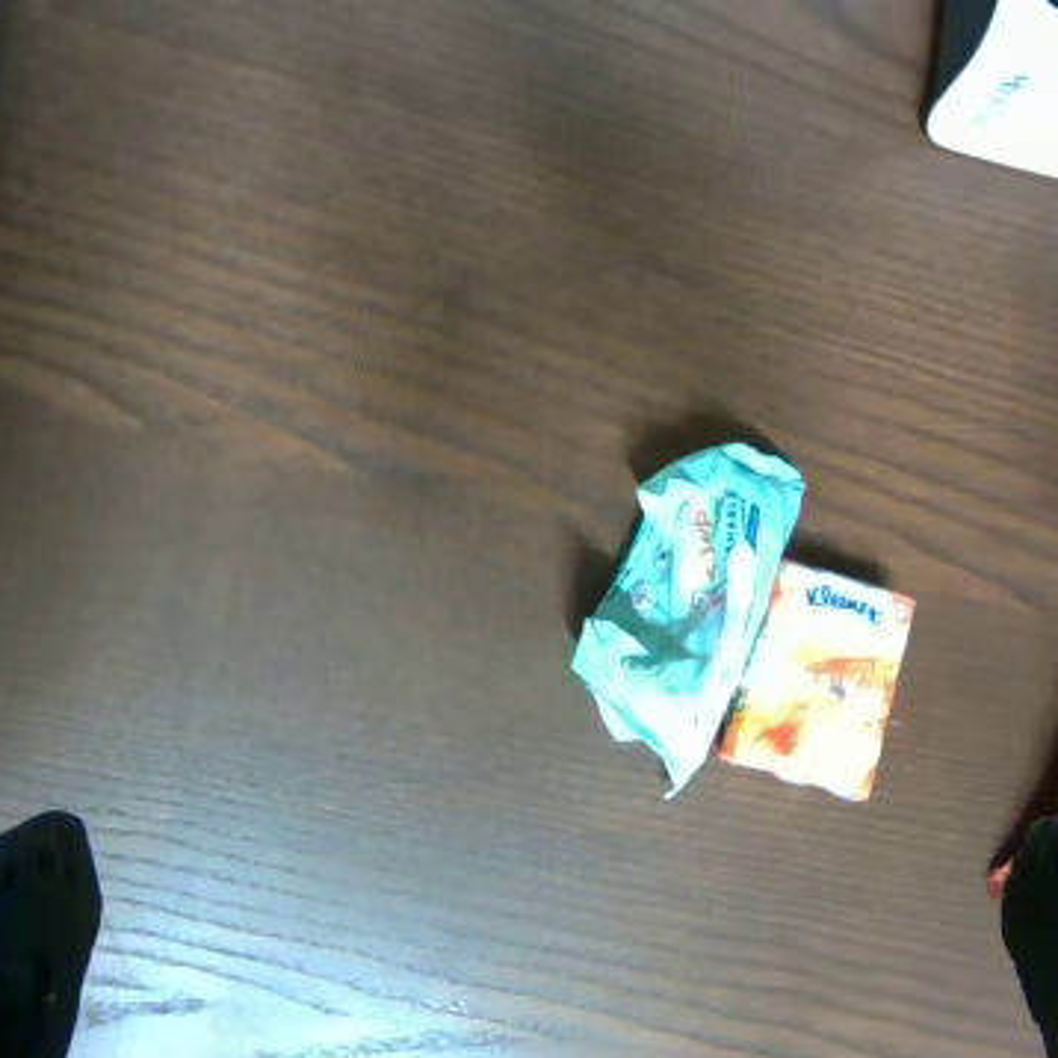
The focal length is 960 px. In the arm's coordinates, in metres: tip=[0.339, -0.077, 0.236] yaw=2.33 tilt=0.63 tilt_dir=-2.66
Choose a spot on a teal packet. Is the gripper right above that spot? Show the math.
Teal packet: at (660, 663)
Spot straight below the gripper: (400, 733)
Gap right in the picture ≈ 0.079 m
Gap up in the picture ≈ 0.024 m
Picture right, in the arm's axes = (cos(yaw), sin(yaw)) = (cos(2.33), sin(2.33)) = (-0.688, 0.725)
Picture up, in the arm's axes = (-sin(yaw), cos(yaw)) = (-0.725, -0.688)
Move = gap right × picture right + gap up × picture up = 0.079 × (-0.688, 0.725) + 0.024 × (-0.725, -0.688) = (-0.072, 0.041) m
Target = tip + move = (0.339, -0.077) + (-0.072, 0.041) = (0.267, -0.036) m
Length of the move = √((-0.072)² + 0.041²) = 0.083 m
Lined up (within 0.02 m)? 0.083 ≥ 0.02, so no
